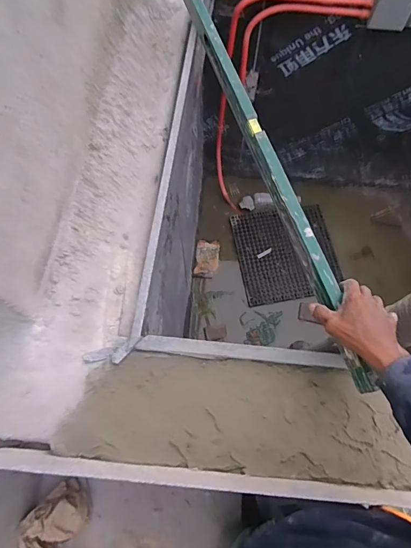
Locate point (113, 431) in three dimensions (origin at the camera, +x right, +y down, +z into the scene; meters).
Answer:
(-0.144, 0.245, 0.605)

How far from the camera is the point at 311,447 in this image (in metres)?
0.602

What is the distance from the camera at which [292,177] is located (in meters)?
2.036

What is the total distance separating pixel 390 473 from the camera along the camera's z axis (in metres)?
0.588

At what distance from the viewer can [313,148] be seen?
185.8cm

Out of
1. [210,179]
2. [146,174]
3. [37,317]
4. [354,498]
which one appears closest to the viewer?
[354,498]

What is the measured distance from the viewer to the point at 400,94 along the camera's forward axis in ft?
4.913

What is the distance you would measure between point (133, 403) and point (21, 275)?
284 millimetres

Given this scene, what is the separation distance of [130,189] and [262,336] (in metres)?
1.163

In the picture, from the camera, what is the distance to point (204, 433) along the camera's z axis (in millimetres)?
609

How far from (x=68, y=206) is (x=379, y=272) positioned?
5.557ft

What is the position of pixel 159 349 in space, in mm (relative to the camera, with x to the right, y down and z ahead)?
(-76, 125, 636)

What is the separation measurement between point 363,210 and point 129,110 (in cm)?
153.8

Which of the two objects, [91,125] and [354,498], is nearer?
[354,498]

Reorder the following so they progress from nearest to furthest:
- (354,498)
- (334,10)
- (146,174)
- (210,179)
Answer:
(354,498)
(146,174)
(334,10)
(210,179)

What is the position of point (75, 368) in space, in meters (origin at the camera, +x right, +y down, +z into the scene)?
(-0.221, 0.161, 0.662)

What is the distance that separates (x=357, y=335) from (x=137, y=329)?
34.0 centimetres

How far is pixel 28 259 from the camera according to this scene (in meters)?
0.651

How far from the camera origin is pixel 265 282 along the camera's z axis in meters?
1.879

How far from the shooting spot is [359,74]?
142.9cm

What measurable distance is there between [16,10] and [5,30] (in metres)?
0.042

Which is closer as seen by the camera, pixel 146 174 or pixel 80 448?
pixel 80 448

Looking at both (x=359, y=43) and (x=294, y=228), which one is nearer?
(x=294, y=228)
